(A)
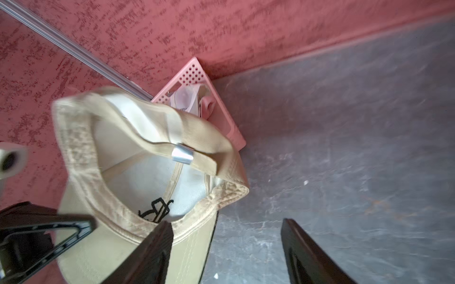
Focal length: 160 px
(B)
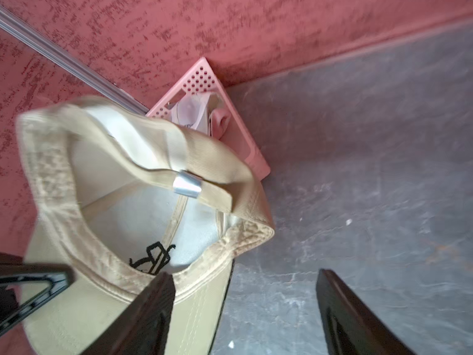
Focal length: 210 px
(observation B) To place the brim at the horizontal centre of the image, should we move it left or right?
right
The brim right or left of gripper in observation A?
left
